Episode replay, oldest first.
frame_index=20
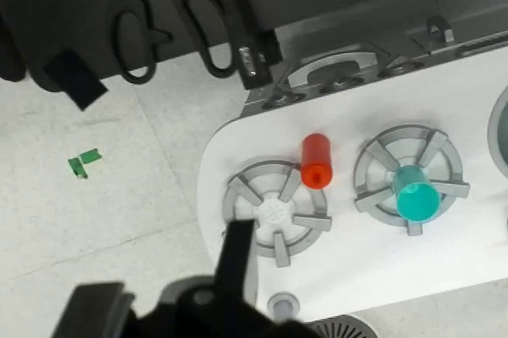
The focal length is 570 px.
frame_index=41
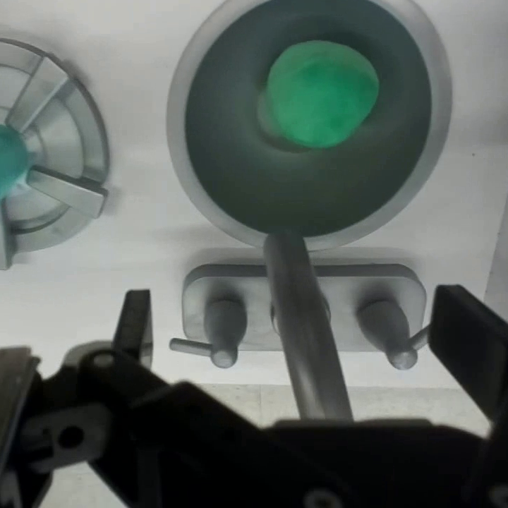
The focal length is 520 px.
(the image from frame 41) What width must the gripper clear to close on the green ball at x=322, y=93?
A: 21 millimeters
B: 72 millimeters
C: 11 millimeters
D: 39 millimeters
B
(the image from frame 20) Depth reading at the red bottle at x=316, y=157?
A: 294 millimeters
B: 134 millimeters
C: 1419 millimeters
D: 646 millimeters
D
